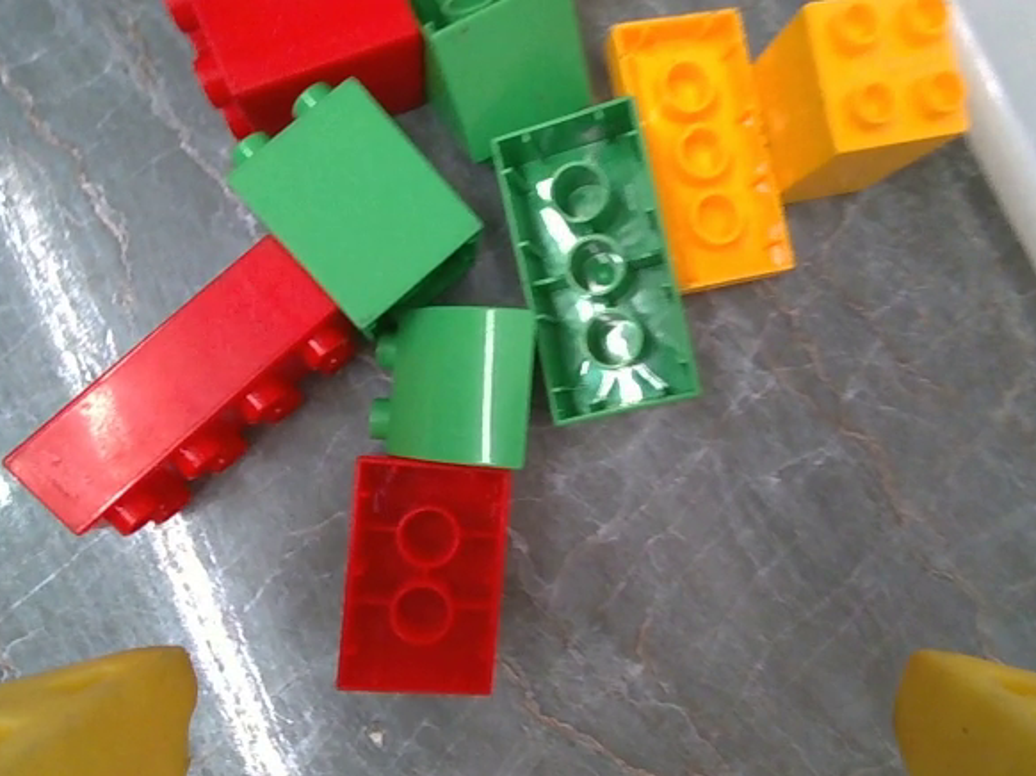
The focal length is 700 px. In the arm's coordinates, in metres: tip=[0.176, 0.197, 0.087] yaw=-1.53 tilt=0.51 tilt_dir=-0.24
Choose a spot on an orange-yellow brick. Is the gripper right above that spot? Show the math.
Orange-yellow brick: pixel (857, 80)
Spot straight below the gripper: (510, 598)
Offset right in the picture ≈ 0.070 m
Offset up in the picture ≈ 0.107 m
Picture right, in the arm's axes = (cos(yaw), sin(yaw)) = (cos(-1.53), sin(-1.53)) = (0.041, -0.999)
Picture up, in the arm's axes = (-sin(yaw), cos(yaw)) = (0.999, 0.041)
Move = offset right × picture right + offset up × picture up = 0.070 × (0.041, -0.999) + 0.107 × (0.999, 0.041) = (0.110, -0.066) m
New position = tip + move = (0.176, 0.197) + (0.110, -0.066) = (0.286, 0.131) m
Length of the move = √(0.110² + (-0.066)²) = 0.128 m
Lined up (within 0.02 m)? 0.128 ≥ 0.02, so no
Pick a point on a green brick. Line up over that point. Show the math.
Green brick: pixel (577, 187)
Spot straight below the gripper: (510, 598)
Offset right in the picture ≈ 0.015 m
Offset up in the picture ≈ 0.088 m
Picture right, in the arm's axes = (cos(yaw), sin(yaw)) = (cos(-1.53), sin(-1.53)) = (0.041, -0.999)
Picture up, in the arm's axes = (-sin(yaw), cos(yaw)) = (0.999, 0.041)
Move = offset right × picture right + offset up × picture up = 0.015 × (0.041, -0.999) + 0.088 × (0.999, 0.041) = (0.089, -0.011) m
New position = tip + move = (0.176, 0.197) + (0.089, -0.011) = (0.265, 0.186) m
Length of the move = √(0.089² + (-0.011)²) = 0.090 m
Lined up to begin with (within 0.02 m)? 0.090 ≥ 0.02, so no
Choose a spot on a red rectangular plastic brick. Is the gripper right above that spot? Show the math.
Red rectangular plastic brick: pixel (161, 419)
Spot straight below the gripper: (510, 598)
Offset right in the picture ≈ -0.066 m
Offset up in the picture ≈ 0.037 m
Picture right, in the arm's axes = (cos(yaw), sin(yaw)) = (cos(-1.53), sin(-1.53)) = (0.041, -0.999)
Picture up, in the arm's axes = (-sin(yaw), cos(yaw)) = (0.999, 0.041)
Move = offset right × picture right + offset up × picture up = -0.066 × (0.041, -0.999) + 0.037 × (0.999, 0.041) = (0.034, 0.067) m
New position = tip + move = (0.176, 0.197) + (0.034, 0.067) = (0.210, 0.264) m
Length of the move = √(0.034² + 0.067²) = 0.075 m
Lined up (within 0.02 m)? 0.075 ≥ 0.02, so no
